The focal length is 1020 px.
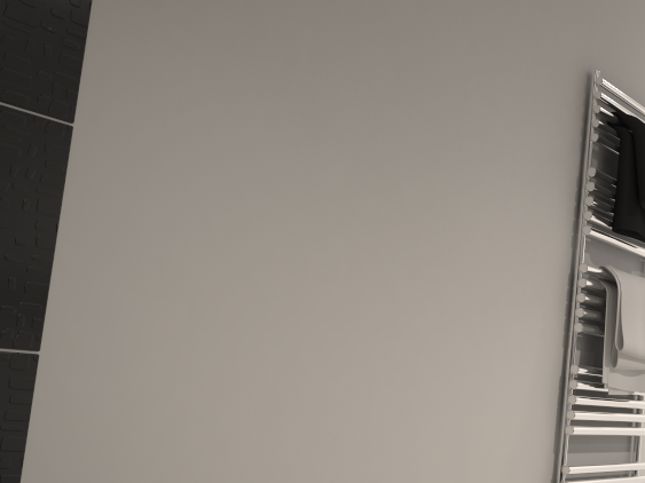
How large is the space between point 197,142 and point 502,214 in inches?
33.9

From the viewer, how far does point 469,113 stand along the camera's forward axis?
1.99 m

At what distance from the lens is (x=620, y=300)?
93.3 inches

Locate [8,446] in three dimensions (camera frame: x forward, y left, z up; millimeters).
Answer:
(1213, 363, -239)

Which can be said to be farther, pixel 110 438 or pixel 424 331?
pixel 424 331

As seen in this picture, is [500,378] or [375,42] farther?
[500,378]

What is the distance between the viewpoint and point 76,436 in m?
1.29

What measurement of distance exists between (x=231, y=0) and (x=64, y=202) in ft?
1.35

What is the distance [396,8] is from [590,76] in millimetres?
804

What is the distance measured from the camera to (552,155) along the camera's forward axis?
2.26 m

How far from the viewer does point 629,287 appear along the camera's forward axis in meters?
2.41

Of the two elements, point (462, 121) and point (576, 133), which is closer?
point (462, 121)

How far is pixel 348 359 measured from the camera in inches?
67.2

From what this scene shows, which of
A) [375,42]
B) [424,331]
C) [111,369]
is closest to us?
[111,369]

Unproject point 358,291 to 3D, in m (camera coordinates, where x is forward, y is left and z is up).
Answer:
(1.72, -0.06, -0.08)

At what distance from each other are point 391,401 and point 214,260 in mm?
505

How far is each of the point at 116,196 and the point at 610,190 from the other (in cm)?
154

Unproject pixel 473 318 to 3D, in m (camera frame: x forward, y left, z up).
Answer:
(2.01, -0.30, -0.15)

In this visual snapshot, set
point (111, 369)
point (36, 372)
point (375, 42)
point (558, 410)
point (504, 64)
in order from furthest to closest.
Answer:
point (558, 410)
point (504, 64)
point (375, 42)
point (111, 369)
point (36, 372)

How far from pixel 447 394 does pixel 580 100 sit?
0.85 meters

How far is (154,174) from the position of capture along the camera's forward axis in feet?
4.51

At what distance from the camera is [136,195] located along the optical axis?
136 cm

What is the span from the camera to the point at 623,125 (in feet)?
8.08
